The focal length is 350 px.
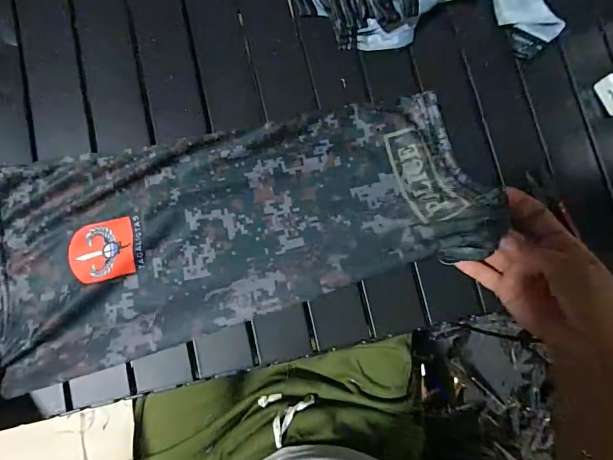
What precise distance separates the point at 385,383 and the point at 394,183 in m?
0.231

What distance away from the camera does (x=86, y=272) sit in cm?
31.4

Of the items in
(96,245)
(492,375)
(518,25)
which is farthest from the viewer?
(492,375)

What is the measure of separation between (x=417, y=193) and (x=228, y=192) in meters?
0.188

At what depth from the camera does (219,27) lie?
37.7 cm

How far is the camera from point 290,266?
34.3 cm

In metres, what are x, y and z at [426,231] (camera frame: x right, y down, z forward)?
(0.097, 0.002, 0.305)

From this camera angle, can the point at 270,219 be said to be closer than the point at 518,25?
Yes

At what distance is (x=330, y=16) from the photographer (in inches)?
15.10

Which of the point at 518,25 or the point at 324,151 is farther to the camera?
the point at 518,25

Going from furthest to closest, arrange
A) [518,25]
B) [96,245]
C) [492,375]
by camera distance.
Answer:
[492,375] → [518,25] → [96,245]

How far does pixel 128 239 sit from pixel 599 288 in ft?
1.291

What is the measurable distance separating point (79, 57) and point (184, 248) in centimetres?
23.2

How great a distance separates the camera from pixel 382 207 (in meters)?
0.364

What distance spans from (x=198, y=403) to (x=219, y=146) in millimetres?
273

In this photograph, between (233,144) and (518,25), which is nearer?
(233,144)

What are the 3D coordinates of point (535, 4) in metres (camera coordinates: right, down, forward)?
(0.248, -0.247, 0.419)

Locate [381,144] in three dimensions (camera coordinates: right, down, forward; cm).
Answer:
(7.7, -8.9, 38.3)

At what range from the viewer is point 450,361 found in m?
0.670

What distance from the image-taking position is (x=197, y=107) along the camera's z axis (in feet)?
1.172

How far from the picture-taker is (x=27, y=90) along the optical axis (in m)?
0.330

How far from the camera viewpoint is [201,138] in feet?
1.136

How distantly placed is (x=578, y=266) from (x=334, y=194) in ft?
0.662
